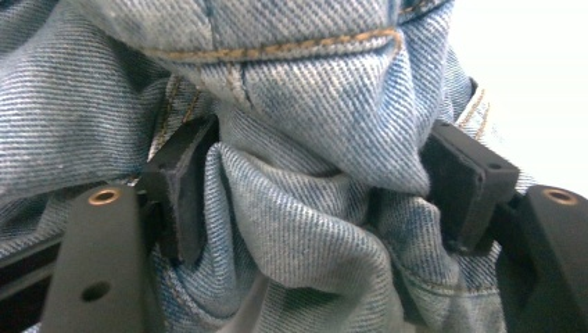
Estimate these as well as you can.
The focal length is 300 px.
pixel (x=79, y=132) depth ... 3.1 inches
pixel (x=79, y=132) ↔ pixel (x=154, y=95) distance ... 0.9 inches
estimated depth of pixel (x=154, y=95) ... 3.5 inches
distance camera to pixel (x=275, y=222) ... 2.7 inches
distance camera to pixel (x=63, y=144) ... 2.9 inches
